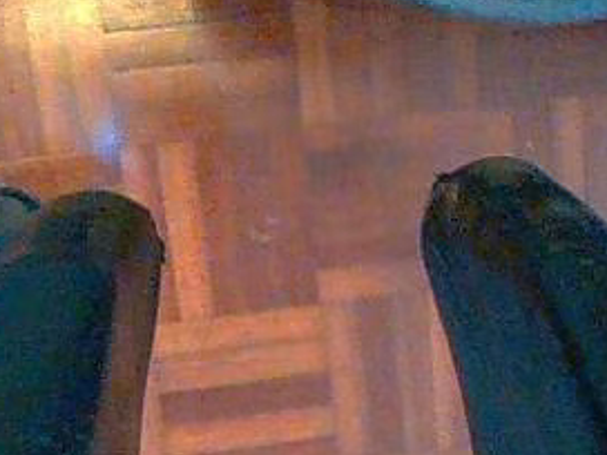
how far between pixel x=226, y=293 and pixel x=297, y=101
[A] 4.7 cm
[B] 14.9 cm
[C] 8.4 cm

B

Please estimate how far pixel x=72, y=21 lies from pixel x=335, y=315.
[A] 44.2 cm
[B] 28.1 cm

B

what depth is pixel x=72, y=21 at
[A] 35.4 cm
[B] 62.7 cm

B

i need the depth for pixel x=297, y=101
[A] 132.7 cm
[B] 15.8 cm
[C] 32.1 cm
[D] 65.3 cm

D

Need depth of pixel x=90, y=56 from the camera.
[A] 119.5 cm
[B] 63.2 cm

B

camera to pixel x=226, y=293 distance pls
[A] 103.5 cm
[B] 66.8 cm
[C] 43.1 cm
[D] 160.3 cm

B

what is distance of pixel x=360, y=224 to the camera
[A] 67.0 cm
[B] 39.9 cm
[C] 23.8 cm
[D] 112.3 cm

A

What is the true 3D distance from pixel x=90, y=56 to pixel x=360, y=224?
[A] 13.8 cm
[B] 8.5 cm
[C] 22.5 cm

C

